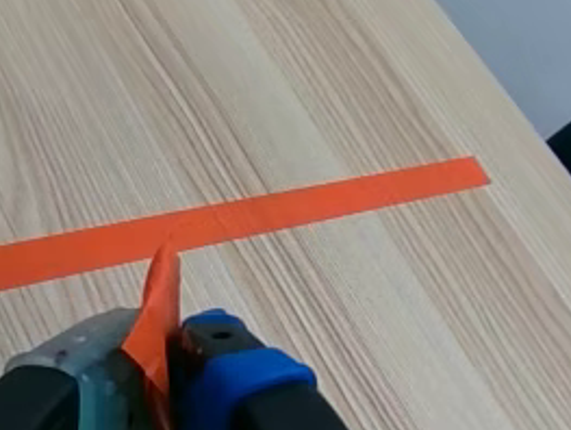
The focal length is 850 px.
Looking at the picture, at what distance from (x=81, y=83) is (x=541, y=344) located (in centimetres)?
25.1

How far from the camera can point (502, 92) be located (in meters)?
0.53

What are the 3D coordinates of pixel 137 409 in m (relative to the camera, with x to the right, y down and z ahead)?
(-0.021, 0.027, 0.117)

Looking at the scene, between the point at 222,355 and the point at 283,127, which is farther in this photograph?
the point at 283,127

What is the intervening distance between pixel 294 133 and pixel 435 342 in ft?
0.42

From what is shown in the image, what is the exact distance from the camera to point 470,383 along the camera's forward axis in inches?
14.87

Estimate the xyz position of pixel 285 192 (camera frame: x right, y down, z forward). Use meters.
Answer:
(0.000, -0.010, 0.407)

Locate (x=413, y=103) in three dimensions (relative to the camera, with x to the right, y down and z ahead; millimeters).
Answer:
(71, -61, 491)

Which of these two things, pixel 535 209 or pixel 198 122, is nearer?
pixel 198 122

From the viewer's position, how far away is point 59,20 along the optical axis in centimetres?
42.1

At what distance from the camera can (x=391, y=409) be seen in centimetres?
35.2

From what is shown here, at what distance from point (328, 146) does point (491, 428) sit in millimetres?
162

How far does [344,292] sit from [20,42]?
0.19 m

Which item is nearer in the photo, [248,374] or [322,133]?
[248,374]

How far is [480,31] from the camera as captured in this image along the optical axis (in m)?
1.05

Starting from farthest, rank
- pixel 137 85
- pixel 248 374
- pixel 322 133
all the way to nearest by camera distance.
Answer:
pixel 322 133, pixel 137 85, pixel 248 374

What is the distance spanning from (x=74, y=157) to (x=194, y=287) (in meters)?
0.08

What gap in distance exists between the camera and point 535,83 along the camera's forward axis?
109.3 cm

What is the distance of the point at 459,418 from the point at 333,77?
0.670 feet

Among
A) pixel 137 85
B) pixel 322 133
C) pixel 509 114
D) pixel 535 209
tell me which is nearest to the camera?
pixel 137 85

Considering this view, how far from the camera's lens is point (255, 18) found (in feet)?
1.58

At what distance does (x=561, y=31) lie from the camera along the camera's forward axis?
1037mm

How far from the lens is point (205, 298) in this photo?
0.35 meters
